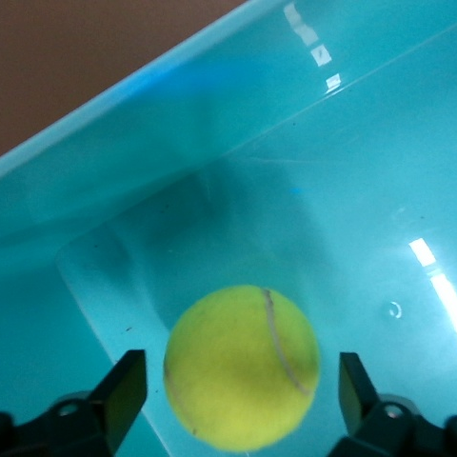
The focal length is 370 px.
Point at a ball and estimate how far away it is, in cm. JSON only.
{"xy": [241, 366], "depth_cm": 13.6}
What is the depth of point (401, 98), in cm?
17.5
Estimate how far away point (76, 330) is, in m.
0.197
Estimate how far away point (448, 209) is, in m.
0.181
